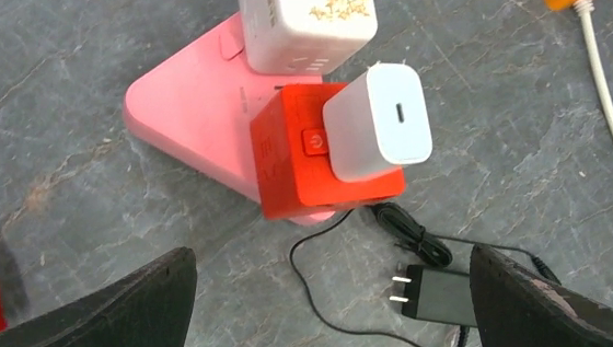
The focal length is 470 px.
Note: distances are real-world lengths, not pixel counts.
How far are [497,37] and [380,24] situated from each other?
9.5 centimetres

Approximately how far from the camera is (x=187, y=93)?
266mm

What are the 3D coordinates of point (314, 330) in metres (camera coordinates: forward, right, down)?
(0.301, 0.005, 0.101)

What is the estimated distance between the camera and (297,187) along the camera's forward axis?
218 mm

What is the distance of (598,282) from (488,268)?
11.16 inches

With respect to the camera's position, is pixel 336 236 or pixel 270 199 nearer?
pixel 270 199

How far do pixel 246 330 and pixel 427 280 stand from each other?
0.386 feet

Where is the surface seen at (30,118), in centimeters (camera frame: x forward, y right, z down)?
(29.4, -16.5, -3.2)

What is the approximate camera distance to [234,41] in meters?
0.280

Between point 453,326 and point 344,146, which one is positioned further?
point 453,326

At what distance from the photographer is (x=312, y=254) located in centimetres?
30.9

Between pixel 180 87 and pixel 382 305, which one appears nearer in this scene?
pixel 180 87

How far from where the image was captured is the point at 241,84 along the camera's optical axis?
0.279 meters

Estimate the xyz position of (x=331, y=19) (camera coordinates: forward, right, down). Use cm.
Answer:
(24.0, 1.3, -7.7)

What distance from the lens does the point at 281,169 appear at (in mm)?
232

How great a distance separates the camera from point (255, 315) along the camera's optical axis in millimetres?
296

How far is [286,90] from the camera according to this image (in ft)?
0.739

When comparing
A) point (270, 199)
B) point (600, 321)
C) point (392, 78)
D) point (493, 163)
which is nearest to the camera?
point (600, 321)

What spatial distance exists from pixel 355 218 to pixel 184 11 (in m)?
0.177

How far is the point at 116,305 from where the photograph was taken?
9.7 cm

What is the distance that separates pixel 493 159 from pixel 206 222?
0.689ft

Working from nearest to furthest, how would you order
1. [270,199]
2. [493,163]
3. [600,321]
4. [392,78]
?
[600,321]
[392,78]
[270,199]
[493,163]

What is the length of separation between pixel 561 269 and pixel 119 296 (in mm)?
334
